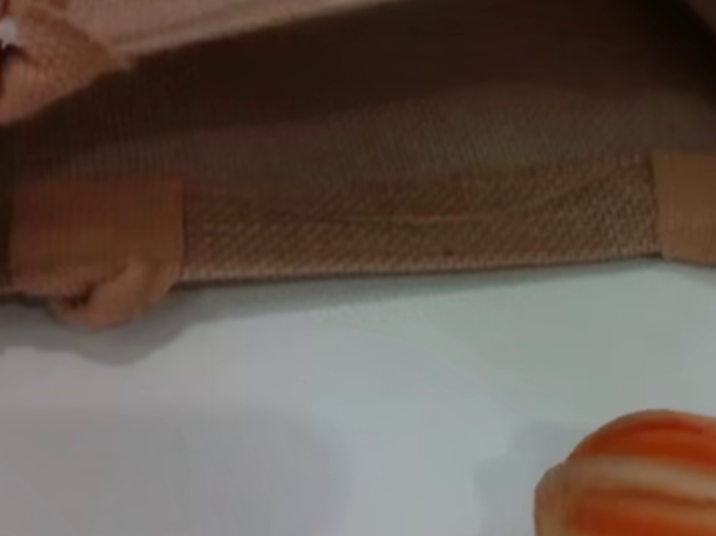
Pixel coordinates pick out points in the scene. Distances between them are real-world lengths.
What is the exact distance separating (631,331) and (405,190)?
0.064 meters

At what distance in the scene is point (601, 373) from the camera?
238 millimetres

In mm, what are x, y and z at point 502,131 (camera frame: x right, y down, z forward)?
(37, -35, 271)

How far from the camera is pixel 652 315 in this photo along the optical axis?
25.1cm

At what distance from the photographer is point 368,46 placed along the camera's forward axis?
0.928 feet

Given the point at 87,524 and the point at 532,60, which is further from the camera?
the point at 532,60

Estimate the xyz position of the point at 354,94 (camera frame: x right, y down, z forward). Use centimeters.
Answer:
(-0.1, -4.4, 27.3)

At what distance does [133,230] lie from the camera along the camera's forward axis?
0.236 meters

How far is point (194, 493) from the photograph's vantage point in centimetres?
21.3

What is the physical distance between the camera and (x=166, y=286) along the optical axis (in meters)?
0.232

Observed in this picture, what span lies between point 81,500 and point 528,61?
0.531 ft

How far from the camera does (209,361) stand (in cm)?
23.2

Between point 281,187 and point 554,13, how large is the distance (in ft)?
0.331

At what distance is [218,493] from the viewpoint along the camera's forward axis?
0.213 meters

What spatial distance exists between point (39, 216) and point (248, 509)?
0.260ft

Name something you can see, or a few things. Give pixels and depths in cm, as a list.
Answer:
- brown handbag (389, 140): 26.6 cm
